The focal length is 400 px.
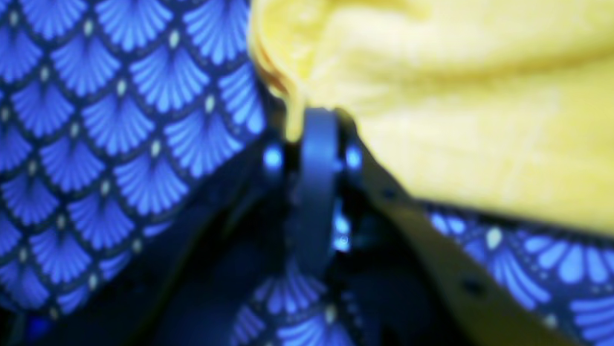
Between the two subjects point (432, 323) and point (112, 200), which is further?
point (112, 200)

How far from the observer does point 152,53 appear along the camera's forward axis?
0.142 meters

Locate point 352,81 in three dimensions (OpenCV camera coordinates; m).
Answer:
(0.013, -0.026, 0.115)

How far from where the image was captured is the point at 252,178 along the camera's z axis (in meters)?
0.091

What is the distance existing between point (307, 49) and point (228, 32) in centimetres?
3.2

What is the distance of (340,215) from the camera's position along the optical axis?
0.100 metres

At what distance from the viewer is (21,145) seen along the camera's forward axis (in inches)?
6.60

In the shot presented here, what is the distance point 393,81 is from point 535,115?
0.039 meters

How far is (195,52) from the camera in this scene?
137 mm

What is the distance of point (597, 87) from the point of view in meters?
0.103

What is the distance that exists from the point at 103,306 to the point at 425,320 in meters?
0.050

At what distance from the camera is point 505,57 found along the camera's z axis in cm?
10.6

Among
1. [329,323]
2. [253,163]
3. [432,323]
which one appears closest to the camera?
[432,323]

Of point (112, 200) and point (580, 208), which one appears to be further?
point (112, 200)

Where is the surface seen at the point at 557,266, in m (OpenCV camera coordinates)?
(0.068, 0.025, 0.111)

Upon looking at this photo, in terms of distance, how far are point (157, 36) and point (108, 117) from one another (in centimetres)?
3.7

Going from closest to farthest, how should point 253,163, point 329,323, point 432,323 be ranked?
point 432,323
point 253,163
point 329,323

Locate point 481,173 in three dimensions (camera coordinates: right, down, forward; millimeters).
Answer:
(47, 0, 110)

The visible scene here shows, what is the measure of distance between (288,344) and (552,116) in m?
0.108

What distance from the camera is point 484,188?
11.0 centimetres

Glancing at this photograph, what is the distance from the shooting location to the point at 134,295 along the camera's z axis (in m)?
0.061

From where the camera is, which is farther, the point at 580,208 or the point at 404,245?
the point at 580,208

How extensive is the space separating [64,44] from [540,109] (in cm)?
16.7
